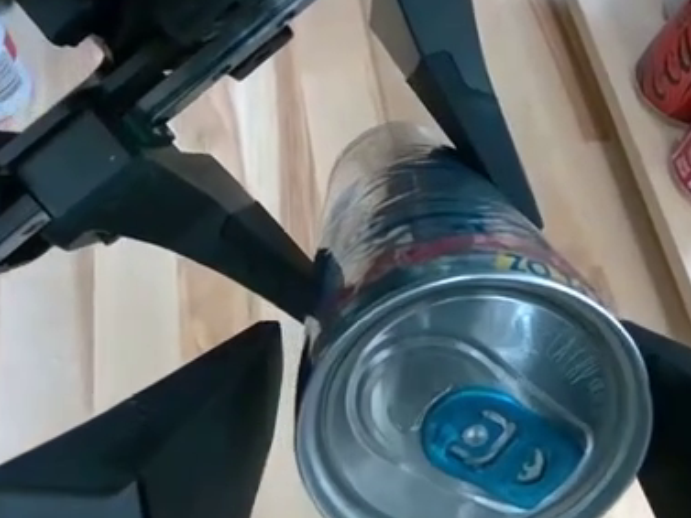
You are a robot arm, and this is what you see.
Question: Say the depth of pixel (x=600, y=227).
(A) 80.8 centimetres (B) 39.0 centimetres (C) 18.8 centimetres (D) 9.1 centimetres
Answer: (B)

Question: Say the depth of pixel (x=121, y=284).
(A) 56.0 centimetres (B) 20.8 centimetres (C) 34.2 centimetres
Answer: (C)

Question: Say the depth of pixel (x=198, y=405).
(A) 4.8 centimetres (B) 3.1 centimetres (C) 7.5 centimetres
Answer: (C)

Question: Say the depth of pixel (x=297, y=352).
(A) 52.2 centimetres (B) 33.3 centimetres
Answer: (B)

